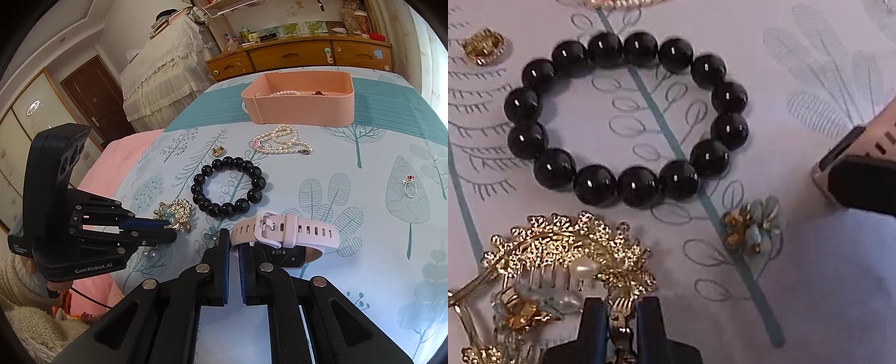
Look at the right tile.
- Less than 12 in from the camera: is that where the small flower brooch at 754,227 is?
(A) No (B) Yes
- (B)
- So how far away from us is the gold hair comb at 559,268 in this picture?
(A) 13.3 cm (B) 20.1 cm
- (A)
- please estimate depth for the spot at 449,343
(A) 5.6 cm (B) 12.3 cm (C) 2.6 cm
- (B)
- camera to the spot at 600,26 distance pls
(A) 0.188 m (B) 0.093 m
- (A)
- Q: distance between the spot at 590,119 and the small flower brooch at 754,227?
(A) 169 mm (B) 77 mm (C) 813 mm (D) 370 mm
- (B)
